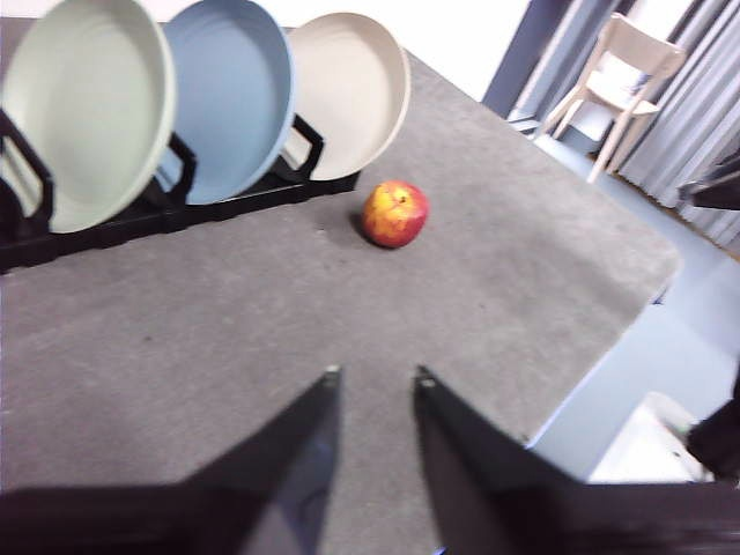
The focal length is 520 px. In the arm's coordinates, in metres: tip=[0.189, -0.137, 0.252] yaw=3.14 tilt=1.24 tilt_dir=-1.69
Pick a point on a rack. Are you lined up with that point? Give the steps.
Rack: pixel (160, 211)
Where the gripper would land if it went straight down: below the image
Offset right in the image ≈ -0.136 m
Offset up in the image ≈ 0.320 m
Image right, in the arm's axes = (cos(yaw), sin(yaw)) = (cos(3.14), sin(3.14)) = (-1.000, 0.002)
Image up, in the arm's axes = (-sin(yaw), cos(yaw)) = (-0.002, -1.000)
Move = offset right * image right + offset up * image up = -0.136 * (-1.000, 0.002) + 0.320 * (-0.002, -1.000) = (0.135, -0.320) m
New position = tip + move = (0.189, -0.137) + (0.135, -0.320) = (0.324, -0.457) m
Length of the move = sqrt(0.135^2 + (-0.320)^2) = 0.347 m
Lined up (within 0.02 m)? 0.347 >= 0.02, so no
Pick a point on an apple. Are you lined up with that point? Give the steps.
Apple: pixel (397, 208)
Where the gripper would land if it went straight down: below the image
Offset right in the image ≈ 0.085 m
Offset up in the image ≈ 0.393 m
Image right, in the arm's axes = (cos(yaw), sin(yaw)) = (cos(3.14), sin(3.14)) = (-1.000, 0.002)
Image up, in the arm's axes = (-sin(yaw), cos(yaw)) = (-0.002, -1.000)
Move = offset right * image right + offset up * image up = 0.085 * (-1.000, 0.002) + 0.393 * (-0.002, -1.000) = (-0.086, -0.393) m
New position = tip + move = (0.189, -0.137) + (-0.086, -0.393) = (0.103, -0.530) m
Length of the move = sqrt((-0.086)^2 + (-0.393)^2) = 0.402 m
Lined up (within 0.02 m)? 0.402 >= 0.02, so no
